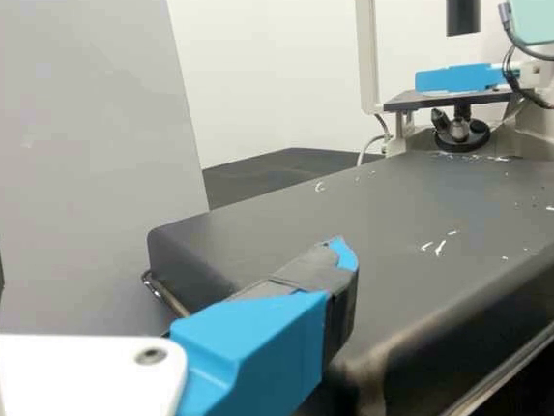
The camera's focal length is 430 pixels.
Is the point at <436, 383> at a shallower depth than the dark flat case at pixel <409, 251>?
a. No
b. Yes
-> b.
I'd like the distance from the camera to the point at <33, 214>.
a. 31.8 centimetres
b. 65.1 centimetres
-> a.
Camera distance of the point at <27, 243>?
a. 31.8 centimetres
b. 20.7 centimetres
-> a.
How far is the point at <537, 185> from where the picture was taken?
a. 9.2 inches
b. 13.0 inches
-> b.
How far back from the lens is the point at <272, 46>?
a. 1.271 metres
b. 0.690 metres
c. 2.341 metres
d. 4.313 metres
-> a.
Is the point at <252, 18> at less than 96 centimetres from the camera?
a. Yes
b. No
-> b.
